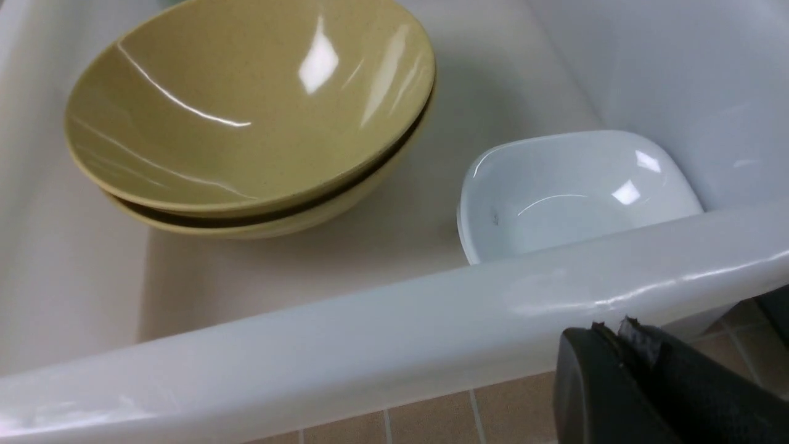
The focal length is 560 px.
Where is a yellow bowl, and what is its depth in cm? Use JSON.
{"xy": [242, 106], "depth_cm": 42.2}
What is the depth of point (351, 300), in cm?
18.5
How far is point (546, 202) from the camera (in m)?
0.348
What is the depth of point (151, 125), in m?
0.380
